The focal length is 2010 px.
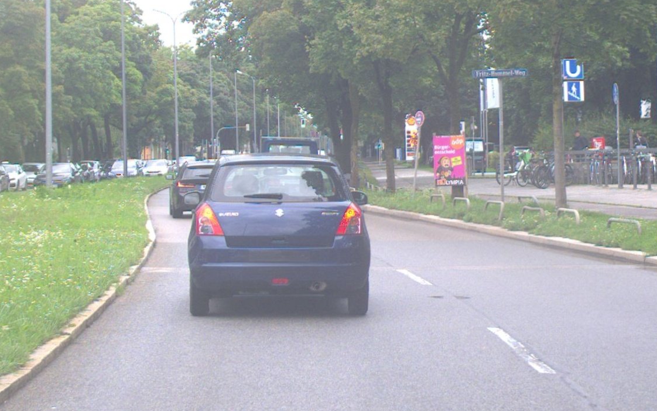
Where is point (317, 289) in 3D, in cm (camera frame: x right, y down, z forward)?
(-10, 73, 1746)

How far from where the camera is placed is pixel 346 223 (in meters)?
17.7

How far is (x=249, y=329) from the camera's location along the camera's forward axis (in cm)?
1725

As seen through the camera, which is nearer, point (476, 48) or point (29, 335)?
point (29, 335)

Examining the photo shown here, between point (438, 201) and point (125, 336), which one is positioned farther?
point (438, 201)

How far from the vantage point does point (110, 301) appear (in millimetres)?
18747

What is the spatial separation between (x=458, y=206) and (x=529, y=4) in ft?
34.5

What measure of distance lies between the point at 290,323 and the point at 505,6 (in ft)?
77.6

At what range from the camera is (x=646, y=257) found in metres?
28.0

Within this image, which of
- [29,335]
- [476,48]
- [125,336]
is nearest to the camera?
[29,335]

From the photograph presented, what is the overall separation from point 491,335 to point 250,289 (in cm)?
219

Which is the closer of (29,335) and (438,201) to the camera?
(29,335)

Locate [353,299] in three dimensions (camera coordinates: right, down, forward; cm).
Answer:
(23, 85, 1815)

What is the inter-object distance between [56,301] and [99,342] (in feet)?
3.22

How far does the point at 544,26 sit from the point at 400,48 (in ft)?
26.9

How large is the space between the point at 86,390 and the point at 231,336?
12.1ft

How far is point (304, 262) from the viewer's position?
17499 millimetres

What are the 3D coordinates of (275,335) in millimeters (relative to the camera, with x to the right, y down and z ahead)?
(-447, 1086, 16909)

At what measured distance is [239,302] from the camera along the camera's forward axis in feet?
58.4

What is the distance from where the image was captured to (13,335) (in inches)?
563

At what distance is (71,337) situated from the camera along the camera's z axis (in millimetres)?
15585

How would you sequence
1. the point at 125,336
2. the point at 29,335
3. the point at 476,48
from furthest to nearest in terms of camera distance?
1. the point at 476,48
2. the point at 125,336
3. the point at 29,335

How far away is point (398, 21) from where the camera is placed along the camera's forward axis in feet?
187
